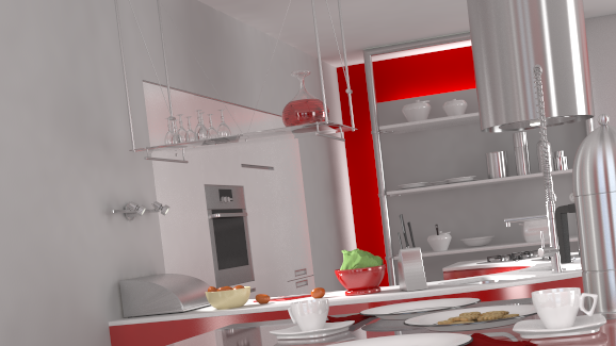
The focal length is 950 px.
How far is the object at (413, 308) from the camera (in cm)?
168.2
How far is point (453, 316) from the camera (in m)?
1.420
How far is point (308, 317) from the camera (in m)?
1.518
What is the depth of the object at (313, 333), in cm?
154.1
